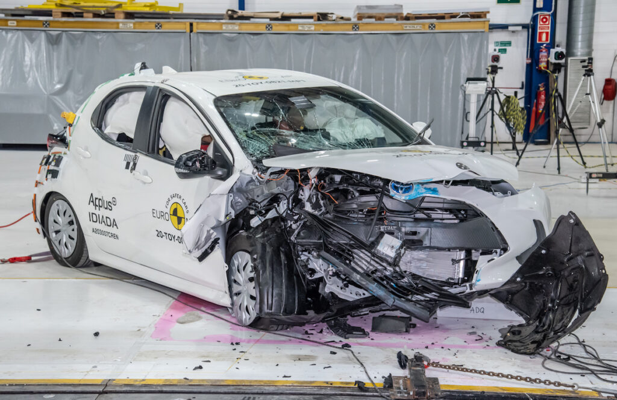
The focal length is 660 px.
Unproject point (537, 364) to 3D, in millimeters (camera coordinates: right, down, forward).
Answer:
(1245, 898, 3605)

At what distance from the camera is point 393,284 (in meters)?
3.66

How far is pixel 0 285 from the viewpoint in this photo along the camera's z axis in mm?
5199

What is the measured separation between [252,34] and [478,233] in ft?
36.3

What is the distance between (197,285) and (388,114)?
196cm

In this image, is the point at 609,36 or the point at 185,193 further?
the point at 609,36

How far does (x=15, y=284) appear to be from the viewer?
5.23 m

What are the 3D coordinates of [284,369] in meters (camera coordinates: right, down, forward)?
(-0.13, 0.91, 3.57)

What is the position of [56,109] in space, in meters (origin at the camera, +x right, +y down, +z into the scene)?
(-5.41, -1.94, 14.20)

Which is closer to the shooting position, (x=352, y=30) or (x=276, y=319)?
(x=276, y=319)

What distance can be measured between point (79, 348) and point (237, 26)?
35.1ft

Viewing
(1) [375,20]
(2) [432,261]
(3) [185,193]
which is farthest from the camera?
(1) [375,20]

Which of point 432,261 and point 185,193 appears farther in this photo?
point 185,193

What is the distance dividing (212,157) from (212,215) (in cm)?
42

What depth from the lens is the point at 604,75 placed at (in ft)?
51.3

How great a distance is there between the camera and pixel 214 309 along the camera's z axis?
457cm

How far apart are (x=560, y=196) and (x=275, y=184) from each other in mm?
5967

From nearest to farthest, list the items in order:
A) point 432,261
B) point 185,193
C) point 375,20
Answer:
1. point 432,261
2. point 185,193
3. point 375,20

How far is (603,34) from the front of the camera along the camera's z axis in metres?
15.6

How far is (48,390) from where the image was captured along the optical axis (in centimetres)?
337

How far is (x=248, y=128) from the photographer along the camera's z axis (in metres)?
4.29

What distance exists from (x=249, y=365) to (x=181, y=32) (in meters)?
11.3

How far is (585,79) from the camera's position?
14859mm
